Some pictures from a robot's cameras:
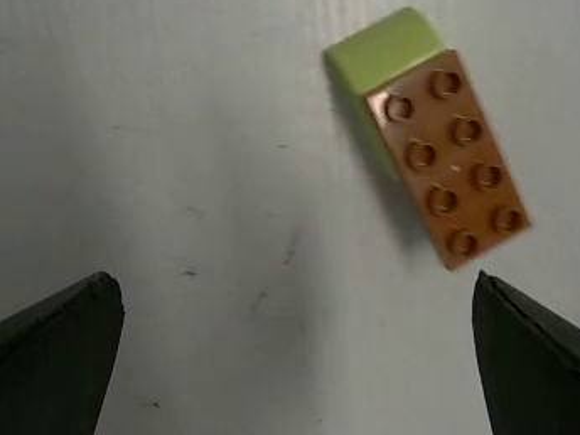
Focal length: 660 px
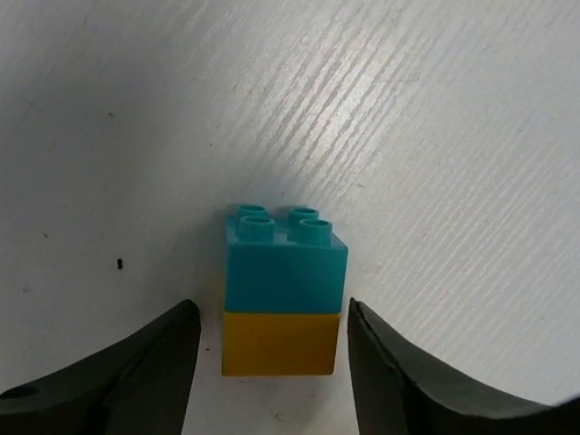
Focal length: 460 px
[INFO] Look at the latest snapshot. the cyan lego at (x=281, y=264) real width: 3.1 centimetres
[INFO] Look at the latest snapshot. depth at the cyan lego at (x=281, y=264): 11.7 centimetres
